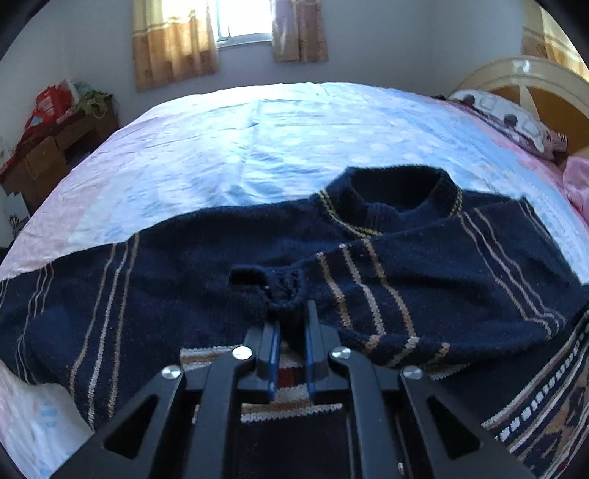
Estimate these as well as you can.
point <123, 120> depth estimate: 145cm
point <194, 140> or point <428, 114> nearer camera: point <194, 140>
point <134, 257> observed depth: 17cm
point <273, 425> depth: 9cm
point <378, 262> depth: 15cm
